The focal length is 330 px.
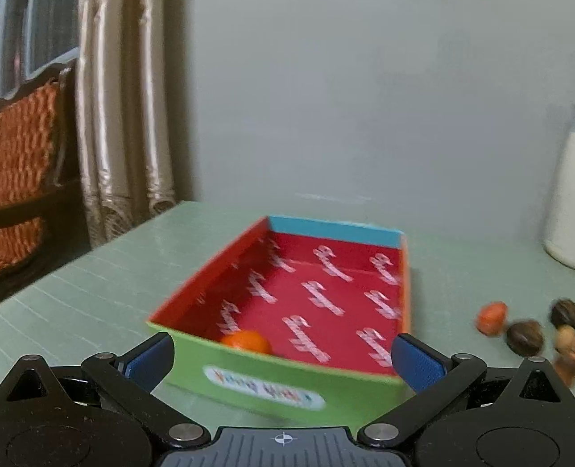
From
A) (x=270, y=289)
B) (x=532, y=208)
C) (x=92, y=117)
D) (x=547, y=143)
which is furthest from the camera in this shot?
(x=92, y=117)

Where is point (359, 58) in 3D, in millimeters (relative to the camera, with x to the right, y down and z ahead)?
(131, -323, 545)

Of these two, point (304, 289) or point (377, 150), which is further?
point (377, 150)

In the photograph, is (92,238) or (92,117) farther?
(92,238)

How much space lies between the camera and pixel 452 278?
0.39 meters

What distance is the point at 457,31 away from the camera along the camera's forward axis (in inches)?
18.10

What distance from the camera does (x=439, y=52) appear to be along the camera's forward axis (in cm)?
48.8

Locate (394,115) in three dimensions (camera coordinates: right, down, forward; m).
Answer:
(0.193, -0.215, 0.558)

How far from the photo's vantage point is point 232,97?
0.66 meters

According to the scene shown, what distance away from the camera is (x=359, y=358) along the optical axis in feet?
0.85

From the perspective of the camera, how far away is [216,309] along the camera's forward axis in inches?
11.98

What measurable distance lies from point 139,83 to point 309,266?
1.844 ft

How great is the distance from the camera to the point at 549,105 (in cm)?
43.3

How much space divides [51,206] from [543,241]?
1.02m

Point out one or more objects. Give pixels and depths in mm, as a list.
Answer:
- red-lined box (284, 380): 180 mm

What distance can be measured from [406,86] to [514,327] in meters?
0.45

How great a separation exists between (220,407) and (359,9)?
0.65m

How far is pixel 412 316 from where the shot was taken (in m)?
0.32
